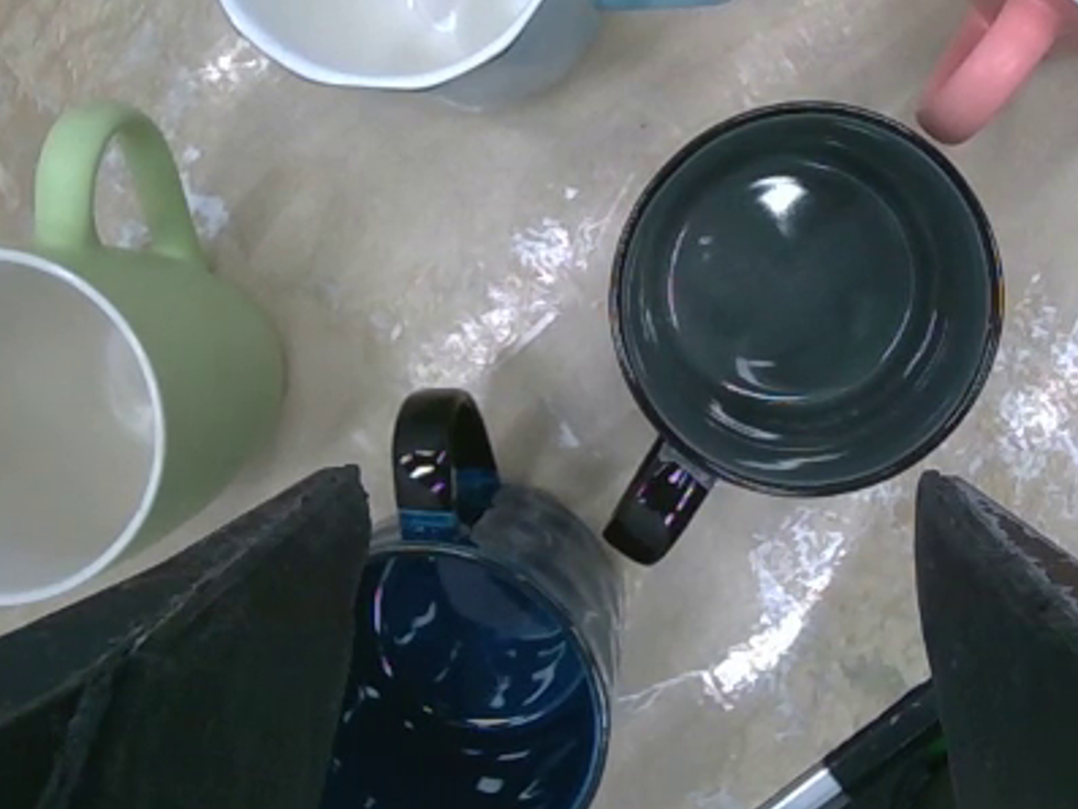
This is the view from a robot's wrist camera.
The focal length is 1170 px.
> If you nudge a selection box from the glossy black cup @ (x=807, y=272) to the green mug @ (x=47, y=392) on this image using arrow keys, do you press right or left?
left
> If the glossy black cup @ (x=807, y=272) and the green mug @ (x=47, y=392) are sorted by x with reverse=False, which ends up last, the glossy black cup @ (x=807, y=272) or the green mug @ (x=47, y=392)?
the glossy black cup
